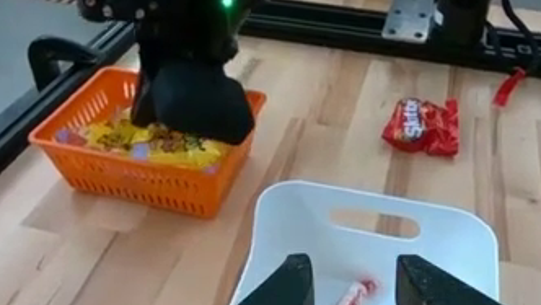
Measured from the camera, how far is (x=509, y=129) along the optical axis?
492 millimetres

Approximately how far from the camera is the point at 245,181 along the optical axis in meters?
0.443

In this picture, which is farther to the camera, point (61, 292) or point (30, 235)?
point (30, 235)

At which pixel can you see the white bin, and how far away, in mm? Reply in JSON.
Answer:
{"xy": [468, 238], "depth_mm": 297}

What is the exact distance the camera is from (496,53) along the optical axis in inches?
22.46

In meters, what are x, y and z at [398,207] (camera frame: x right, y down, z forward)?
(0.076, 0.033, 0.308)

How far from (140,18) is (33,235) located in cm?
18.6

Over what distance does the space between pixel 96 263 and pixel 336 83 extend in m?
0.302

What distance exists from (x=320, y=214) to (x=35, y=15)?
2.669 m

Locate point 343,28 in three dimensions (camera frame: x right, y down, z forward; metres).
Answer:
(0.086, -0.145, 0.624)

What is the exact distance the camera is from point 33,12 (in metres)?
2.667

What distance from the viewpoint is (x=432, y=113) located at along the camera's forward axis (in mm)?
480

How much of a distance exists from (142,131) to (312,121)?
0.160m

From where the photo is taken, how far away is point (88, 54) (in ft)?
1.828

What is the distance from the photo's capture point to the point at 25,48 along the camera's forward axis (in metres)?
2.397

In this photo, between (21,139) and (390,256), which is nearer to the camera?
(390,256)

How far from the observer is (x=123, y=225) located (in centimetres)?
40.6

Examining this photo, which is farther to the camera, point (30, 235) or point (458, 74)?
point (458, 74)
